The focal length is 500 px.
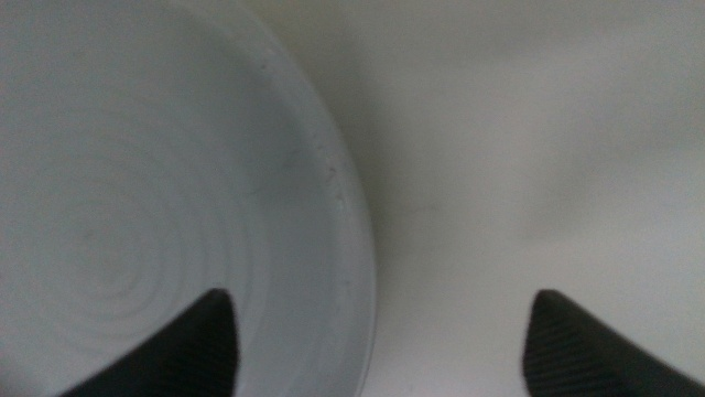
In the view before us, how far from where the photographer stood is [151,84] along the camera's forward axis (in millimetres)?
149

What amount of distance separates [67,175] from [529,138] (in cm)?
14.2

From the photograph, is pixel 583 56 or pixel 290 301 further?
pixel 290 301

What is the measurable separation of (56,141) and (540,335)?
0.15m

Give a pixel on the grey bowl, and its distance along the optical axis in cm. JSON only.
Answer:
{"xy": [143, 221], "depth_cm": 16.0}

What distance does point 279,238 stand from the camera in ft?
0.51

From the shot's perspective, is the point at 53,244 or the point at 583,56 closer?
the point at 583,56

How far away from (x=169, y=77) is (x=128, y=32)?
0.058ft

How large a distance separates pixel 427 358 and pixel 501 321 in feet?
0.09

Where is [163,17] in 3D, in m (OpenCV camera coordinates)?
(-0.055, -0.052, 0.145)

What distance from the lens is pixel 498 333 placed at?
0.15 metres

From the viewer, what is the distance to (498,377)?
157mm

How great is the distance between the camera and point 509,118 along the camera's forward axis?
0.452ft

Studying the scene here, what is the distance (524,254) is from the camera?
0.479 feet

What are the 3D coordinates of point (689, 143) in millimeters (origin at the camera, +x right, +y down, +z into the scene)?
(89, -14, 132)

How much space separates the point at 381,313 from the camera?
0.519 feet

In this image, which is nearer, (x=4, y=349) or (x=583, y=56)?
(x=583, y=56)

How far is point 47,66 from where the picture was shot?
15.4cm
